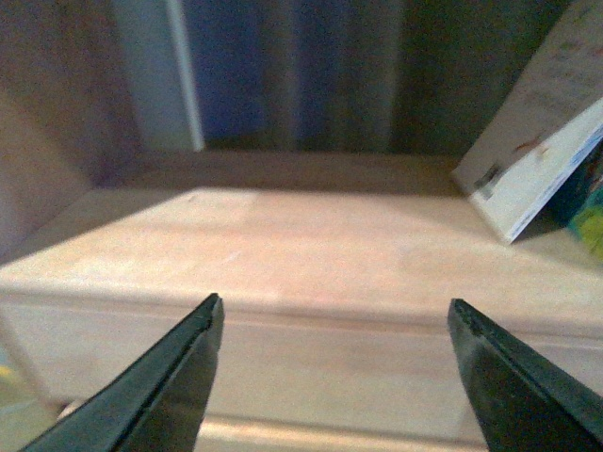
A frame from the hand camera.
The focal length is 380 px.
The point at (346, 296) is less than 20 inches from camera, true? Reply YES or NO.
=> YES
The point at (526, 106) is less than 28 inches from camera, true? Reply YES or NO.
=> YES
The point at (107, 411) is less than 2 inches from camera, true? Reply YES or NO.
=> NO
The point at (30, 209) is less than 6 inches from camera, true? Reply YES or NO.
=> NO
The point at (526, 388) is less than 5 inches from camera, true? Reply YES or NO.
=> YES
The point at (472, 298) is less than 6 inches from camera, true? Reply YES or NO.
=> NO
